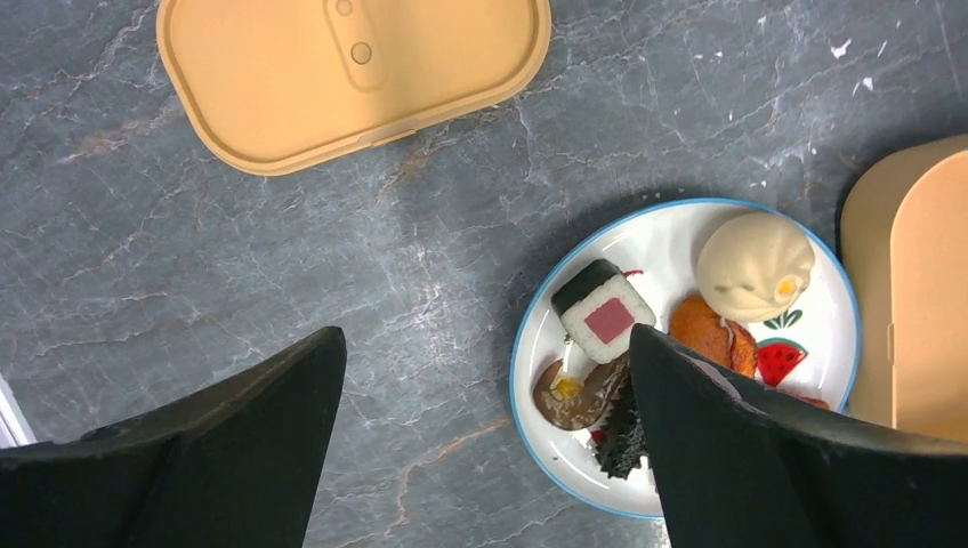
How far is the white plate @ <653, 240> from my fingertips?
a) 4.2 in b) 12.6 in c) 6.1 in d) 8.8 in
c)
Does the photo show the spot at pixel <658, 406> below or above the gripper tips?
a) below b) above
a)
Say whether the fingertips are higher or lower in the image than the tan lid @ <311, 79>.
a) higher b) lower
b)
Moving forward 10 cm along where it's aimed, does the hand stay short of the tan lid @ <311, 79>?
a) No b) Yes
b)
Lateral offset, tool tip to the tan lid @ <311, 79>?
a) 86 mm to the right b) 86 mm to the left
b)
